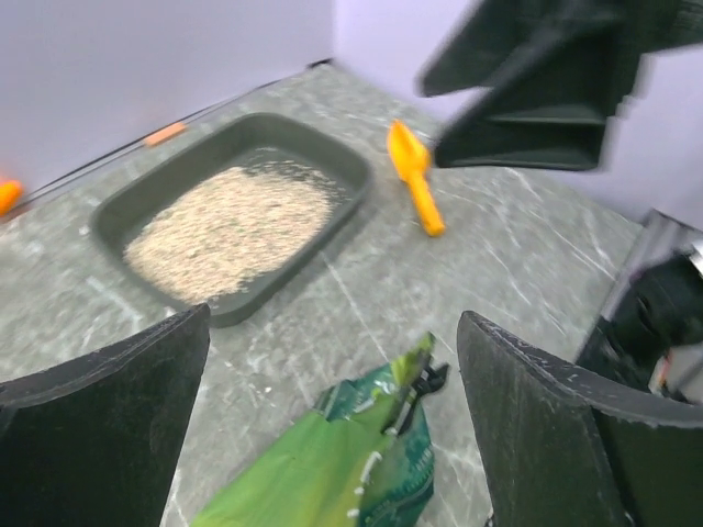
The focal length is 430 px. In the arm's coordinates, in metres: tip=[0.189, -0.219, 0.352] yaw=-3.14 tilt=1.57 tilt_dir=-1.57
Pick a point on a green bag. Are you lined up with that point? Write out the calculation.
Green bag: at (353, 466)
Where the gripper would land, going straight down: (318, 465)
Error right in the image ≈ 0.022 m
Error up in the image ≈ -0.004 m
Image right, in the arm's axes = (cos(yaw), sin(yaw)) = (cos(-3.14), sin(-3.14)) = (-1.000, -0.002)
Image up, in the arm's axes = (-sin(yaw), cos(yaw)) = (0.002, -1.000)
Move = error right · image right + error up · image up = 0.022 · (-1.000, -0.002) + (-0.004) · (0.002, -1.000) = (-0.022, 0.004) m
Target = tip + move = (0.189, -0.219) + (-0.022, 0.004) = (0.167, -0.215) m
Distance to move = √((-0.022)² + 0.004²) = 0.022 m
Lined up (within 0.02 m)? 0.022 ≥ 0.02, so no
